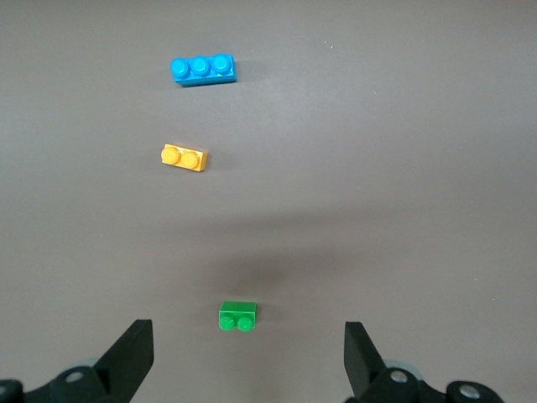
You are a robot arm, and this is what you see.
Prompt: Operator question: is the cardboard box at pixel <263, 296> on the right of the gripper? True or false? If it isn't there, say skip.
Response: skip

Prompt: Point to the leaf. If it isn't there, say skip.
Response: skip

Prompt: quick one: wrist camera frame, up or down for the fingers to point at the yellow block at pixel <185, 157>
If it isn't there, say skip.
Response: up

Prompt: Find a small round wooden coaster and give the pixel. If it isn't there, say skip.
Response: skip

Prompt: My fingers vs the blue three-stud brick at pixel <202, 70>: how far apart, left to right (cm)? Round it. If it isn't there, say skip.
Response: left by 9 cm

